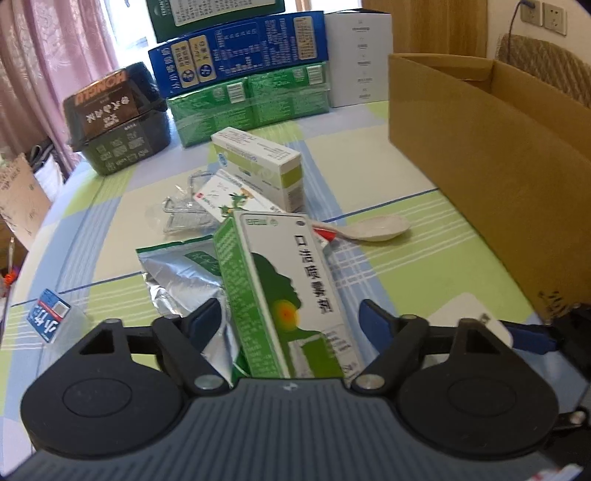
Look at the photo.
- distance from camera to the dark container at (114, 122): 0.336 meters
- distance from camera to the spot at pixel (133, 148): 0.379 meters
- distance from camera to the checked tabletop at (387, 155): 0.310 meters
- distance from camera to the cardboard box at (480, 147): 0.178 meters
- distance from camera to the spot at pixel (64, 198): 0.379 meters
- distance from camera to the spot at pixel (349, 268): 0.217 meters
